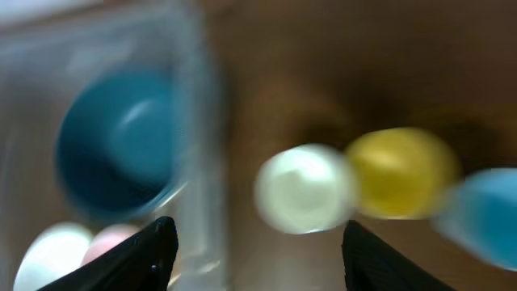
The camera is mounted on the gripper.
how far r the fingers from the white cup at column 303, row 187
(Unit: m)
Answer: ~0.154 m.
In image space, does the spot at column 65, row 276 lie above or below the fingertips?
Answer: Below.
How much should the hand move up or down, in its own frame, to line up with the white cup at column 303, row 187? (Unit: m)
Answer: Down 0.066 m.
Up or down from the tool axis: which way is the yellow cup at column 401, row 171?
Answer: Down.
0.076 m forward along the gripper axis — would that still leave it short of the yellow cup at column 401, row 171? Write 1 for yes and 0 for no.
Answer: 1
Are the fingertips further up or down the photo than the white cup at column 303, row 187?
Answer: Down.
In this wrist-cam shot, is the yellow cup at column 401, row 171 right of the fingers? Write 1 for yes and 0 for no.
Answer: 1
